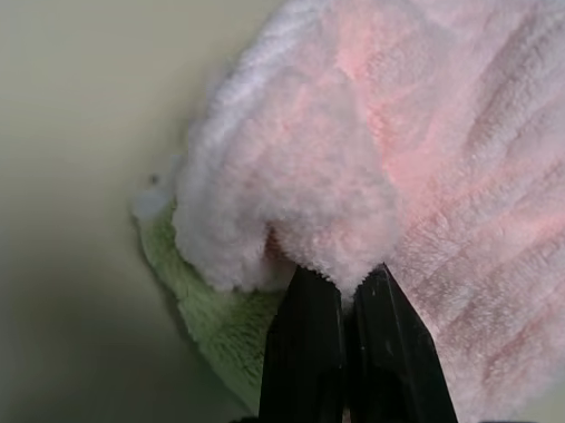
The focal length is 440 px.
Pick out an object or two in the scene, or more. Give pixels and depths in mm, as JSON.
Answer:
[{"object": "towel", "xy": [440, 165], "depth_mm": 137}]

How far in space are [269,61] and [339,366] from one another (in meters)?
0.073

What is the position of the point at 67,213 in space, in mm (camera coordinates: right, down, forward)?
(-60, 1, 124)

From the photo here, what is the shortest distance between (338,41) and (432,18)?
0.127 feet

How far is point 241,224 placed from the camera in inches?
3.99

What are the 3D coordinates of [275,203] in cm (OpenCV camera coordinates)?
(-0.1, -0.2, 9.7)

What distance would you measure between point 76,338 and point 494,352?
0.389ft

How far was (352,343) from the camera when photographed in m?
0.084

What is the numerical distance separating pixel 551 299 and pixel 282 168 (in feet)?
0.328

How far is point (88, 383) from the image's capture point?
0.113 m

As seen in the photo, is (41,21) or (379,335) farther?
(41,21)

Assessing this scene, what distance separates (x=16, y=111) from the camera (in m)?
0.126

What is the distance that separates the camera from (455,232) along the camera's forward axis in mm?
133

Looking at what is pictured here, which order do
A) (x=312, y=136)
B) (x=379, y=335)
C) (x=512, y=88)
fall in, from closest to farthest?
(x=379, y=335)
(x=312, y=136)
(x=512, y=88)

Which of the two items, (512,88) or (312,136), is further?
(512,88)

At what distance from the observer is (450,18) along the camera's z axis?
13.9 centimetres

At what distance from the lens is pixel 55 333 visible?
0.369 feet

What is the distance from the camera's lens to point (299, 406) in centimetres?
6.6
